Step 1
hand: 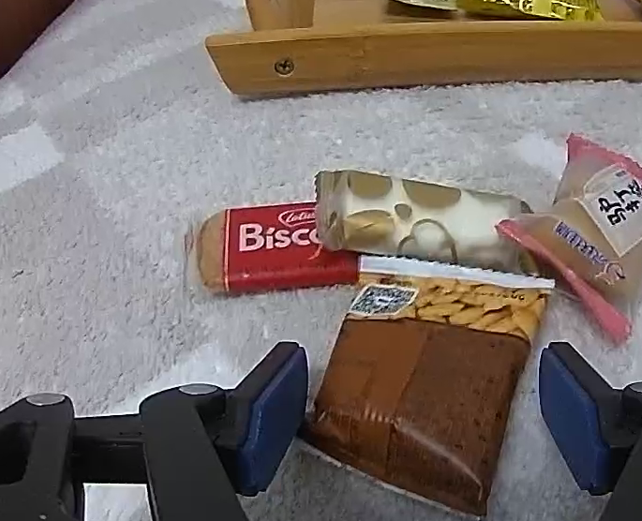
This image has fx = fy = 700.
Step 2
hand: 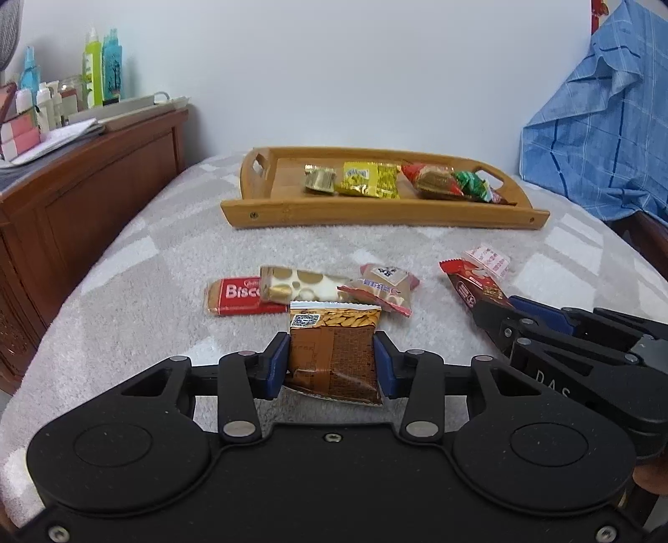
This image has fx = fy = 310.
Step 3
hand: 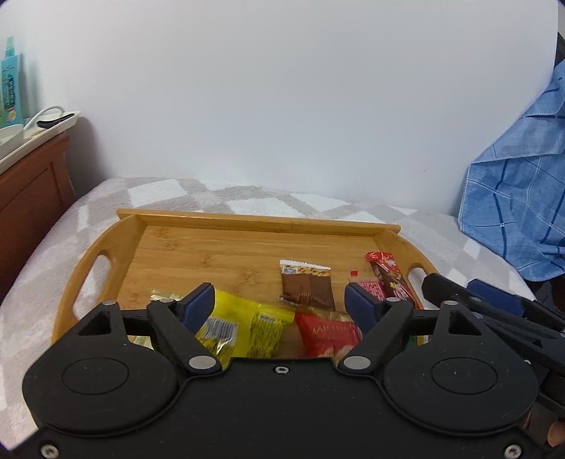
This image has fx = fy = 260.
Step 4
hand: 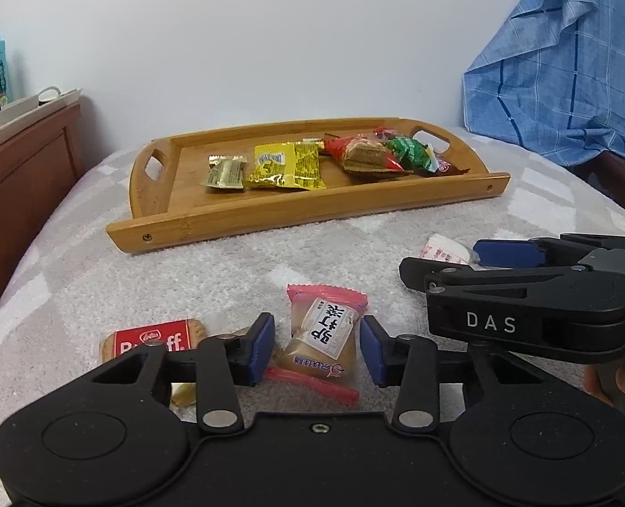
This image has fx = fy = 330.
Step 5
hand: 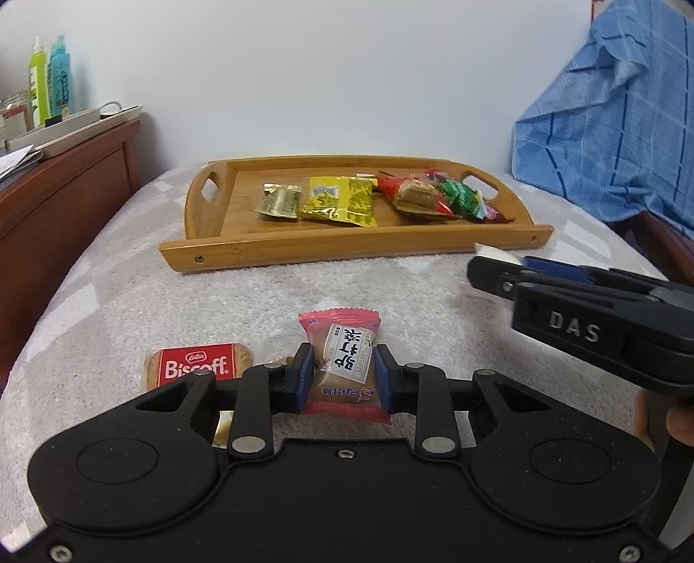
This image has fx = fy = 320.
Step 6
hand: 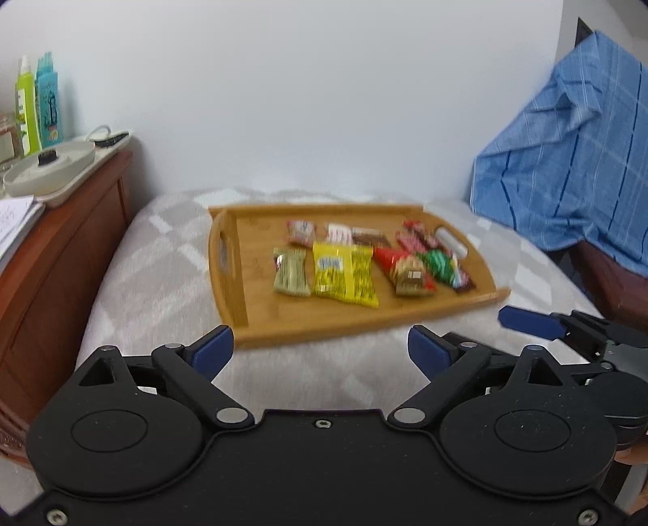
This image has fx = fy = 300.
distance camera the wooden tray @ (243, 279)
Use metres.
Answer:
0.340
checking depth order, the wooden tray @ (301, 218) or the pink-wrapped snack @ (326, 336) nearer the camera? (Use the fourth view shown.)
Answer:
pink-wrapped snack
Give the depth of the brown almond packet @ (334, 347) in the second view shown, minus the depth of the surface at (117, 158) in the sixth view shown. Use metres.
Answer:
-0.258
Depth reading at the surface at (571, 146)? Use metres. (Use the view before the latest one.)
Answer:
0.613
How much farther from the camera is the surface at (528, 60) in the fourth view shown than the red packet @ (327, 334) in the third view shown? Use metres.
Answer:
0.401
